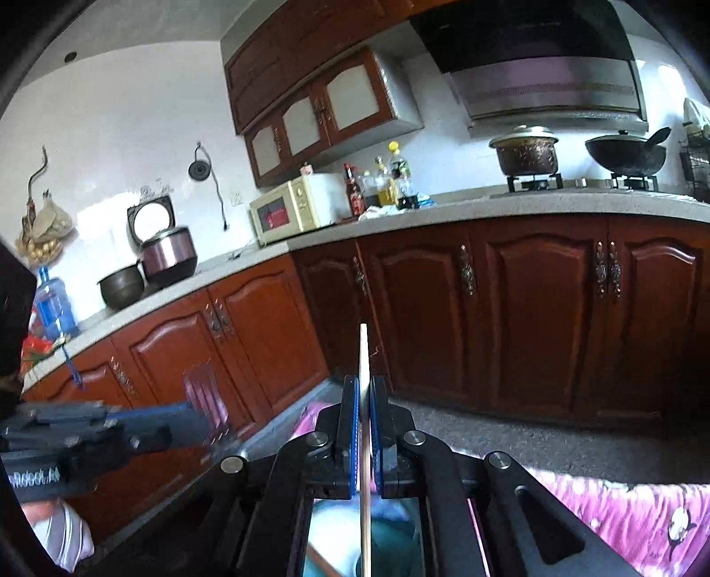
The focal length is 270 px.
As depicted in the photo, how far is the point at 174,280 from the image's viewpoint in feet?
2.968

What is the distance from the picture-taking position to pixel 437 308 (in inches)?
34.25

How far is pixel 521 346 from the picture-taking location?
730mm

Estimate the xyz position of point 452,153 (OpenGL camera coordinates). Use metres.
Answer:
(0.444, 0.760, -1.071)

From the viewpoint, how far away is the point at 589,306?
54.3 cm

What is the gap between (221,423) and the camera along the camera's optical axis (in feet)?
0.383

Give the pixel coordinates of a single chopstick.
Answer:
(364, 355)

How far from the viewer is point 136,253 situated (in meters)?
1.029

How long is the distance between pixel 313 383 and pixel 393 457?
4.374 ft

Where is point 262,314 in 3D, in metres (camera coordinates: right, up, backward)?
(-0.404, 0.004, -1.106)

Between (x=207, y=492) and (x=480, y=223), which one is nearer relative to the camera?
(x=207, y=492)

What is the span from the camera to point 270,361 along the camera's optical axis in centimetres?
114.6

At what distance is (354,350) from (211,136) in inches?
62.10

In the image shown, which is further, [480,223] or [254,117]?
[254,117]

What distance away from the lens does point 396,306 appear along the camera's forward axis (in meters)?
0.971

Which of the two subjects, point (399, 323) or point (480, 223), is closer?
point (480, 223)

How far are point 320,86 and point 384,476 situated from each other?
1.519 m

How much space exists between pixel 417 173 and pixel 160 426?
1416 mm
